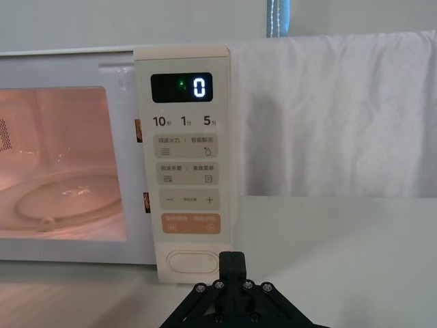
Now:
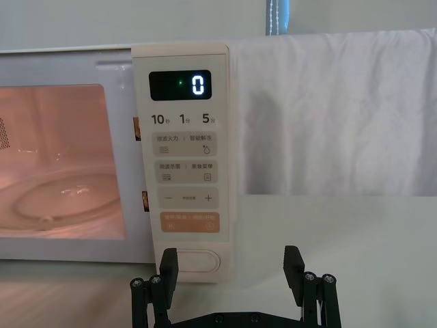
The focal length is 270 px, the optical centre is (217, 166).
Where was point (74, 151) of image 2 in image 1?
[75, 152]
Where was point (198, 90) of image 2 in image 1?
[199, 92]
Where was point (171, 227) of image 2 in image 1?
[172, 228]
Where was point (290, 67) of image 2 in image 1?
[291, 69]
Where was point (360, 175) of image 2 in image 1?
[360, 176]
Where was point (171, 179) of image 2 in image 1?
[173, 180]
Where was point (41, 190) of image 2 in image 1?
[43, 192]
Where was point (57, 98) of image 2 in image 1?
[59, 99]
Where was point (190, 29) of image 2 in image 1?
[191, 30]
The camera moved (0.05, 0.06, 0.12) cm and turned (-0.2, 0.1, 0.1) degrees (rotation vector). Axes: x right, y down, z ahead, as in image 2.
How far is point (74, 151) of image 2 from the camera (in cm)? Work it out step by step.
In image 1: (75, 152)
Lens distortion: small
Corrected for the turn = (75, 152) rotated by (0.2, -0.1, -0.1) degrees = (74, 151)
Disparity in x = 74 - 74 = 0 px, too small to triangulate
Depth ≈ 56.6 cm
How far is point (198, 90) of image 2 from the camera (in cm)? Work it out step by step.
In image 1: (199, 92)
Lens distortion: small
Corrected for the turn = (199, 92) rotated by (0.2, -0.1, -0.1) degrees = (198, 91)
Disparity in y = 91 - 90 = 1 px, too small to triangulate
Depth ≈ 22.9 cm
